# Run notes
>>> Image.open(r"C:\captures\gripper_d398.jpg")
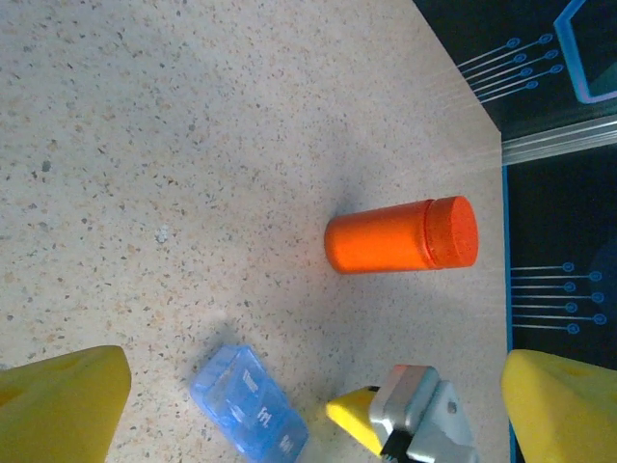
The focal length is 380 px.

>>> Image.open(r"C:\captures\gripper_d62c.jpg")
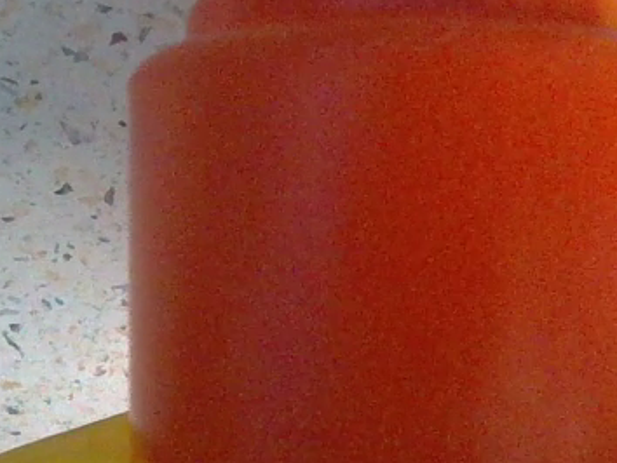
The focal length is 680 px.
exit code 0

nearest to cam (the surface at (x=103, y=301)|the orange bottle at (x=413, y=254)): orange bottle at (x=413, y=254)
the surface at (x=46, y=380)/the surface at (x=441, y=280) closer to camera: surface at (x=441, y=280)
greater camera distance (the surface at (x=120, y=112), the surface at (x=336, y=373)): surface at (x=120, y=112)
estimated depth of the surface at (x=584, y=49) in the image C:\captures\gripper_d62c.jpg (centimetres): 4.9
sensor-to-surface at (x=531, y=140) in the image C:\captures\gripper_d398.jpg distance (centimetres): 76.2
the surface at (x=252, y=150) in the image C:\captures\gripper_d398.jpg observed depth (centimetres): 26.9
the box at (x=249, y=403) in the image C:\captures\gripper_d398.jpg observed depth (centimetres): 21.5
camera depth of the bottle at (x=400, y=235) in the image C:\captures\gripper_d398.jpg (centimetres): 26.8
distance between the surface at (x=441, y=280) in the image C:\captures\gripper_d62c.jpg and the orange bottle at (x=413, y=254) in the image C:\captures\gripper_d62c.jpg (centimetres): 0.3
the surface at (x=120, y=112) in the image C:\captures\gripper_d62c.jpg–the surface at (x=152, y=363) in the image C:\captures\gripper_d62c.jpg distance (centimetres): 6.6
